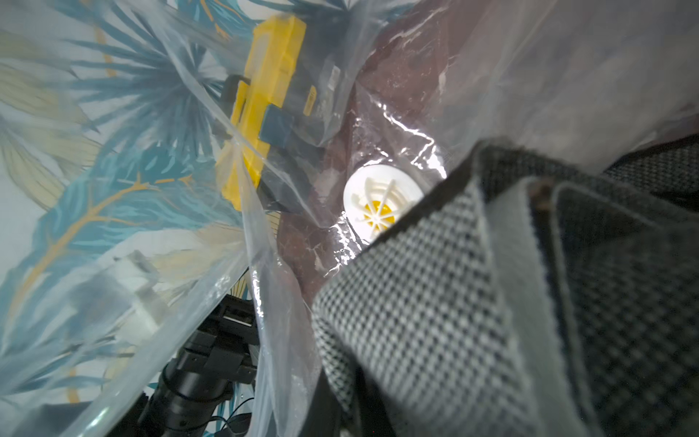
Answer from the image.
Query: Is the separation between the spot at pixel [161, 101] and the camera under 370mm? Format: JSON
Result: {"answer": false}
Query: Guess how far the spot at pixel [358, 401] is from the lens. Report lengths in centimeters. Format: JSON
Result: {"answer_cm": 6.5}
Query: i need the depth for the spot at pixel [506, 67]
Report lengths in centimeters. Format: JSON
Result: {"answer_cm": 29.2}
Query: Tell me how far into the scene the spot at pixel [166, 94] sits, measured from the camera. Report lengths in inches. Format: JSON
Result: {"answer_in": 23.0}
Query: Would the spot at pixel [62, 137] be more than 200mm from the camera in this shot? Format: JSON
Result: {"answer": true}
